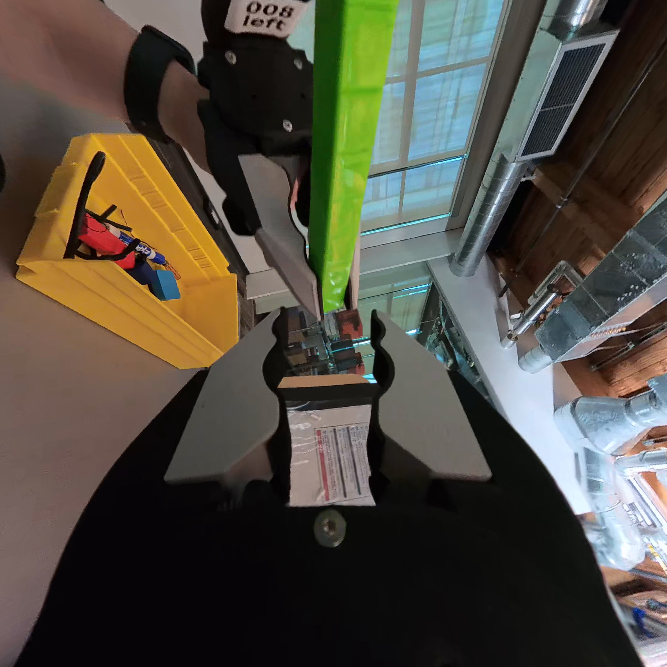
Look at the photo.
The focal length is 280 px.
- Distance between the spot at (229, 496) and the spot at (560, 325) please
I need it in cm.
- ~281.6 cm
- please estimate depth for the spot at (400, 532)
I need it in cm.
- ~4.9 cm
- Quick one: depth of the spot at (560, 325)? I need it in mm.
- ~2211 mm
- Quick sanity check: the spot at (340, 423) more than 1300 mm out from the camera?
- No
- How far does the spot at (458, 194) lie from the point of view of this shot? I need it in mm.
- ~3329 mm
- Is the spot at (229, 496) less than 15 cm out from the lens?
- Yes
